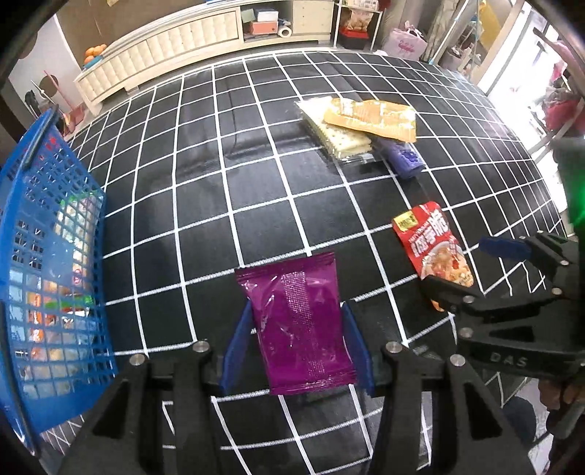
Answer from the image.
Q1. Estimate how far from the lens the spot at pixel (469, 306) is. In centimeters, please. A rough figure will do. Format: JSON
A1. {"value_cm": 9}

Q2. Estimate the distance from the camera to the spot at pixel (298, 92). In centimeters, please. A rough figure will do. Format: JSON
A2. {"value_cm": 23}

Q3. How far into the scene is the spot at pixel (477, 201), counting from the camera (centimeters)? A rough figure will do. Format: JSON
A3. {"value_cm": 19}

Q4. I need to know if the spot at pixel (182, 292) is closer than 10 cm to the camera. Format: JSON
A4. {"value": false}

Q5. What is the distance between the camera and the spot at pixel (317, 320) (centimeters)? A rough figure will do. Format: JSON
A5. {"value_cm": 11}

